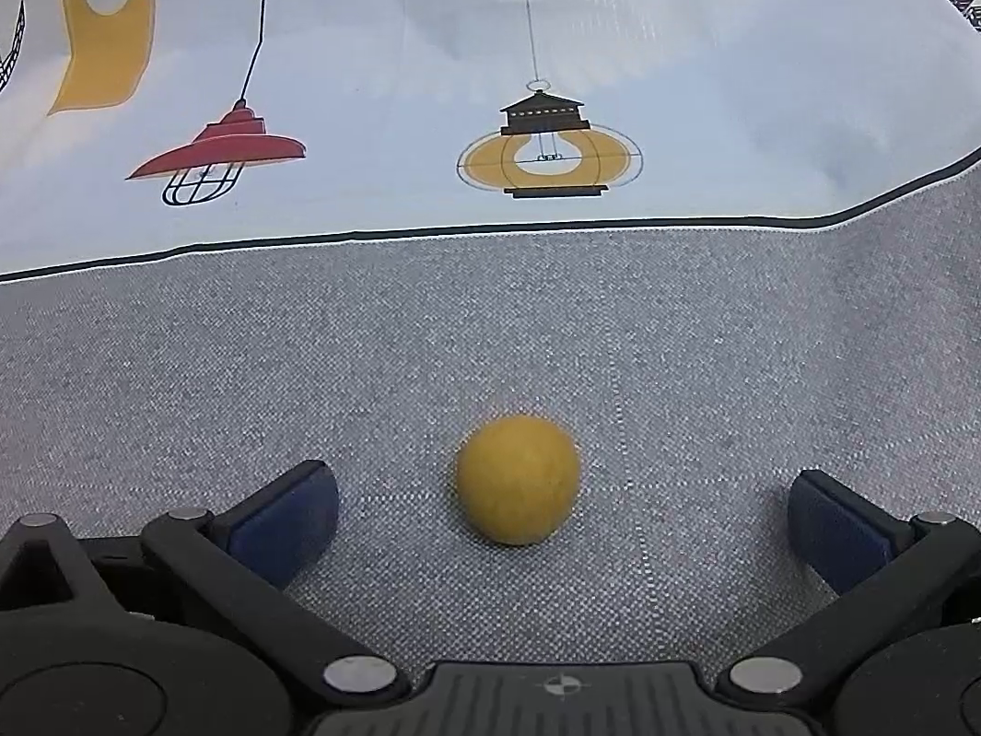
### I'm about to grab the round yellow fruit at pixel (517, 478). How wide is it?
Approximately 2.6cm

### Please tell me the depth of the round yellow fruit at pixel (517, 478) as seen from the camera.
Approximately 13.3cm

